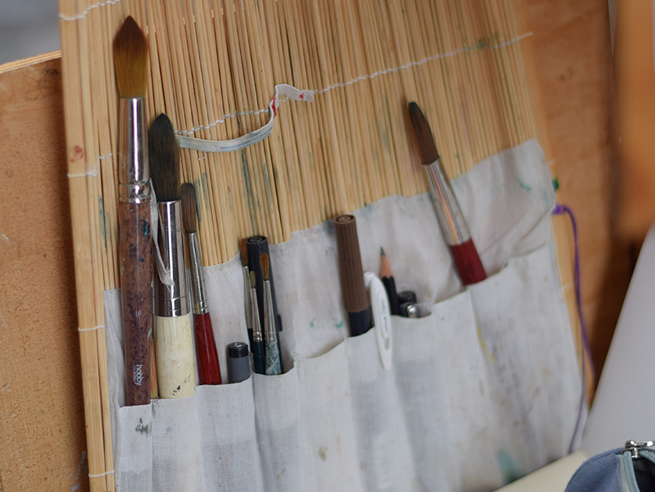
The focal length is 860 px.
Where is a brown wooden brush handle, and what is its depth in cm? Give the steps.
Location: (136, 299)
Endpoints: (133, 204), (138, 404)
Size in the image = sqrt((138 - 133)**2 + (404 - 204)**2) = 200 px
True size ~ 9.9 cm
Depth = focal length * true size / size in the image = 860 * 9.9 / 200 = 42.6 cm
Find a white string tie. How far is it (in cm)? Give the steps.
Location: (254, 133)
Endpoints: (184, 147), (313, 91)
Size in the image = sqrt((313 - 184)**2 + (147 - 91)**2) = 141 px
True size ~ 7.3 cm
Depth = focal length * true size / size in the image = 860 * 7.3 / 141 = 44.5 cm
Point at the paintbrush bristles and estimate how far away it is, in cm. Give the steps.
Location: (164, 159)
Endpoints: (161, 114), (168, 201)
Size in the image = sqrt((168 - 161)**2 + (201 - 114)**2) = 87 px
True size ~ 4.3 cm
Depth = focal length * true size / size in the image = 860 * 4.3 / 87 = 42.5 cm
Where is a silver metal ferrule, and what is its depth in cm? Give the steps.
Location: (172, 262)
Endpoints: (169, 201), (172, 316)
Size in the image = sqrt((172 - 169)**2 + (316 - 201)**2) = 115 px
True size ~ 5.8 cm
Depth = focal length * true size / size in the image = 860 * 5.8 / 115 = 43.4 cm
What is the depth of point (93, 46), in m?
0.407
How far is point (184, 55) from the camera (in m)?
0.434
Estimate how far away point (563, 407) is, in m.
0.588
